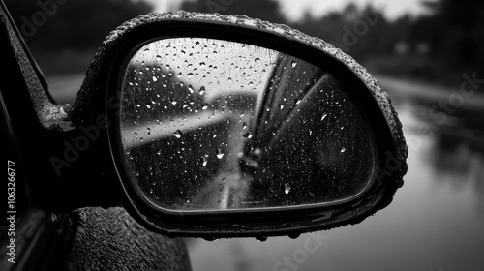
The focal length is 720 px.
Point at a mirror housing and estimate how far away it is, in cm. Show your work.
Position in the image: (256, 35)
Edges: (81, 90), (404, 165)
Span in the image = √((404 − 81)² + (165 − 90)²) = 332 px
Real span ≈ 21.5 cm
Depth = focal length × real span / span in the image = 720 × 21.5 / 332 = 46.6 cm
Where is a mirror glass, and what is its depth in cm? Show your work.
Position in the image: (238, 129)
Edges: (120, 107), (376, 154)
Span in the image = √((376 − 120)² + (154 − 107)²) = 260 px
Real span ≈ 18.3 cm
Depth = focal length × real span / span in the image = 720 × 18.3 / 260 = 50.7 cm
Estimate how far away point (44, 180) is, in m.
0.44
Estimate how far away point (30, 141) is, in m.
0.43
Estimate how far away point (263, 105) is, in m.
0.52
